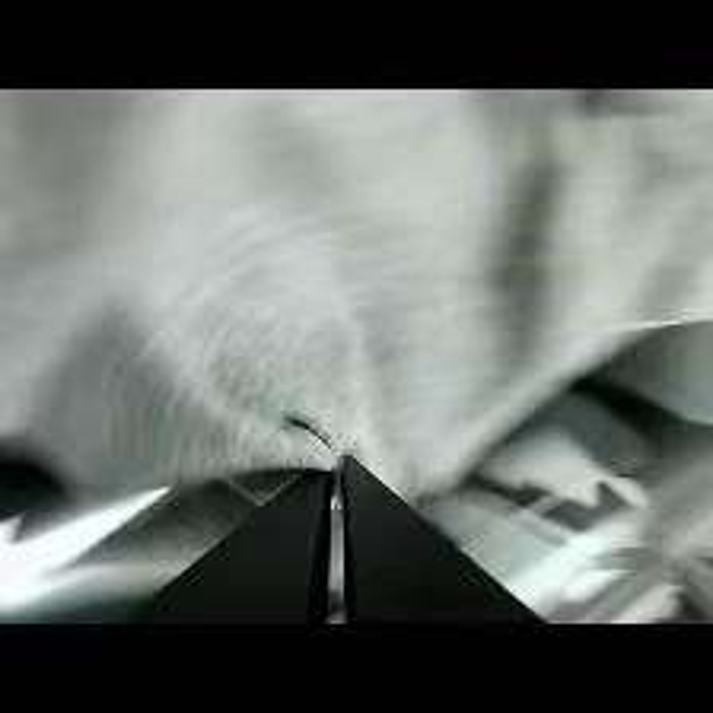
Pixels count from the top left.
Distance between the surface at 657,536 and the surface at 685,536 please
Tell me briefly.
I'd say 5.2 centimetres.
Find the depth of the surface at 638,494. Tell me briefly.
Approximately 45.7 centimetres.
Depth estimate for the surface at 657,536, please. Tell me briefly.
51.4 centimetres from the camera.
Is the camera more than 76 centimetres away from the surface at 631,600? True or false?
false
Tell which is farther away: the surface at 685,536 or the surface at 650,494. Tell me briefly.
I think the surface at 685,536.
